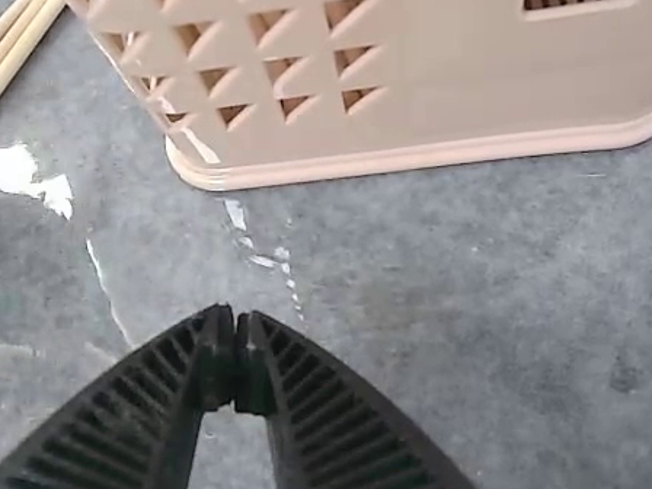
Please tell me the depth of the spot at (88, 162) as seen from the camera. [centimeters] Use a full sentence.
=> Measured from the camera, the spot at (88, 162) is 20.7 centimeters away.
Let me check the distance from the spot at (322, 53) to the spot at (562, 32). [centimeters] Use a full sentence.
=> A string stretched from the spot at (322, 53) to the spot at (562, 32) would measure 5.1 centimeters.
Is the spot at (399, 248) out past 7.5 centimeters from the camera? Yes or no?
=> Yes.
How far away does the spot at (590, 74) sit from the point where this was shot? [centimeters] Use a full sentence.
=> The spot at (590, 74) lies at roughly 15.6 centimeters from the camera.
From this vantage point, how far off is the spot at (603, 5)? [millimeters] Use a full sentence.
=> The spot at (603, 5) is at a depth of 135 millimeters.
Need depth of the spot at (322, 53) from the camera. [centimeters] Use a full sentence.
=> The range from the camera to the spot at (322, 53) is 14.0 centimeters.
